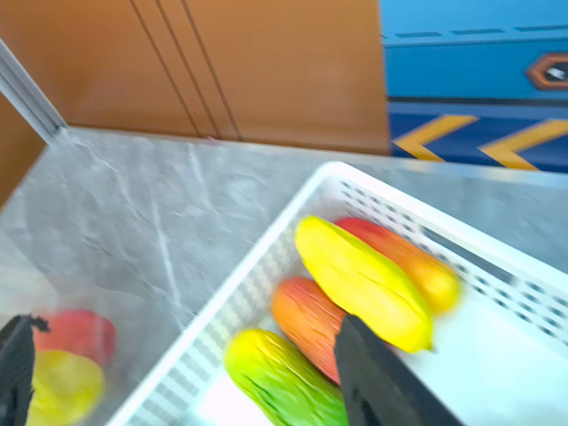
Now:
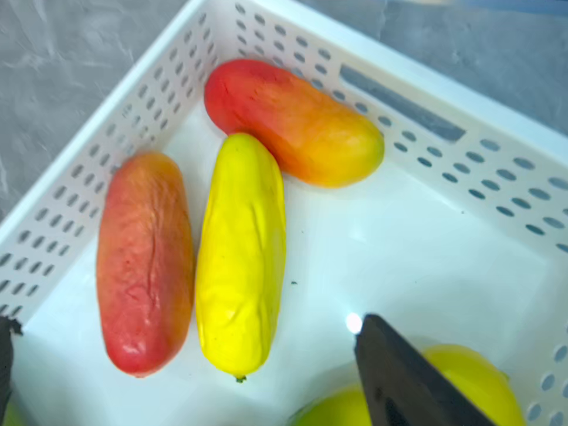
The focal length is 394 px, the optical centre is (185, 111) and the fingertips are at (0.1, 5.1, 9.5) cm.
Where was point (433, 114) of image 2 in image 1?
[492, 264]
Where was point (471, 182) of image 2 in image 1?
[537, 320]
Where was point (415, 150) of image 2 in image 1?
[489, 292]
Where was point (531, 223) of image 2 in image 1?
out of view
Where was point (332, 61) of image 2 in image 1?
[415, 224]
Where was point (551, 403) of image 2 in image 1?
out of view
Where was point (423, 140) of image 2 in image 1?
[493, 284]
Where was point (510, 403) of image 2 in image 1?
out of view
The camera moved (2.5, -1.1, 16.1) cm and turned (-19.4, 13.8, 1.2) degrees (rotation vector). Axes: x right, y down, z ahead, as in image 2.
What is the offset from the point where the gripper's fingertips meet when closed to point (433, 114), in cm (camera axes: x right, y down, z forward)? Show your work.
In image 1: (492, 264)
Lens distortion: small
Without the rotation = (492, 264) rotated by (19.4, -13.8, -1.2) degrees = (350, 109)
Shift in x = 350 - 433 = -83 px
Pixels from centre = 350 - 185 = 165 px
Depth = (focal length * move right - pixels from centre * move ahead) / shift = (394 * 2.5 - 165 * 16.1) / (-83) = (985 - 2656.5) / (-83) = -1671.5 / (-83) = 20.1 cm
Right of the camera = (x - centre x) * depth / focal length = (433 - 185) * 20.1 / 394 = 12.7 cm
Down from the camera = (y - centre y) * depth / focal length = (114 - 111) * 20.1 / 394 = 0.2 cm
From the fingertips = (right, down, depth) - fingertips = (12.7, 0.2, 20.1) - (0.1, 5.1, 9.5) = (12.6, -4.9, 10.6) cm
Between the fingers? no
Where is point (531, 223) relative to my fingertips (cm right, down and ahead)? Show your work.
In image 1: out of view, so can't triangulate
Depth: about 21.0 cm
Right of the camera: about 18.5 cm
Down from the camera: about 5.6 cm
From the fingertips = (right, down, depth) - fingertips = (18.5, 5.6, 21.0) - (0.1, 5.1, 9.5) = (18.4, 0.5, 11.5) cm
Between the fingers? no
